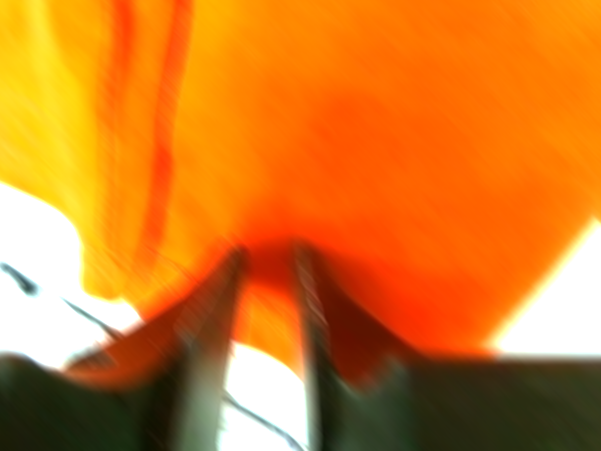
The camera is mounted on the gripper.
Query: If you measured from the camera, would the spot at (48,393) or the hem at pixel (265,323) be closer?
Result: spot at (48,393)
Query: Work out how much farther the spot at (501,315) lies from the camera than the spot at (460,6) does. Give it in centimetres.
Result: 3.1
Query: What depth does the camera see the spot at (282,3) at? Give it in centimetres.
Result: 11.4
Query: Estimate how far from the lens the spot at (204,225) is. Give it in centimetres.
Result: 15.5
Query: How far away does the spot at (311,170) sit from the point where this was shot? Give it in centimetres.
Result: 13.3
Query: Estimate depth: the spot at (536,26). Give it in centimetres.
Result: 9.8
